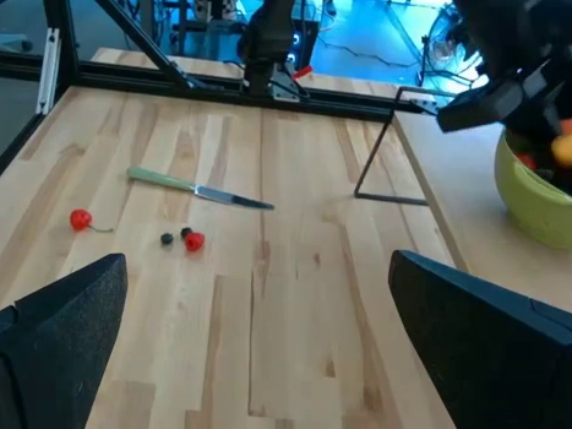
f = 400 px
Operator: From the tips of the fingers, how far is it to the red berry at (196, 238)? (Unit: mm)
Robot: ~387 mm
Operator: Operator question: is the green bowl at (568, 224) to the gripper's left in this view?
Robot: No
